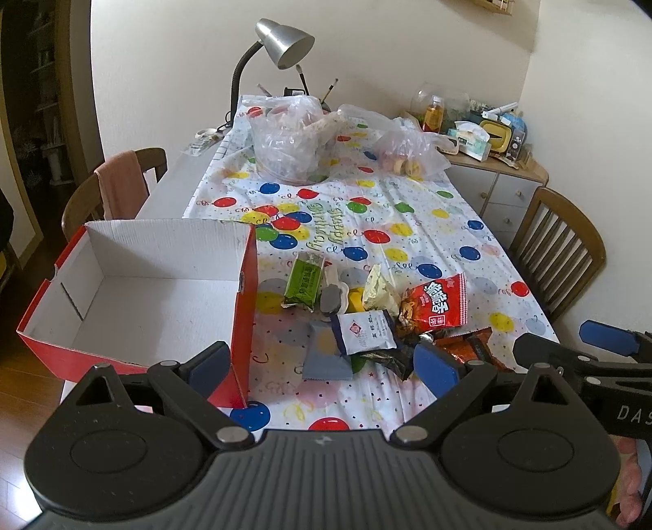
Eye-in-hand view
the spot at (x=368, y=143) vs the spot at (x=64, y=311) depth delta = 0.576 m
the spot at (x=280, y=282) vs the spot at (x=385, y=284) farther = The spot at (x=280, y=282)
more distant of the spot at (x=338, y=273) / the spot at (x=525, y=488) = The spot at (x=338, y=273)
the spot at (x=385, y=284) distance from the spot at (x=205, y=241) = 0.251 m
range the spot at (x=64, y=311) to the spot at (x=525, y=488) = 0.476 m
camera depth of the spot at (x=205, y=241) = 0.398 m
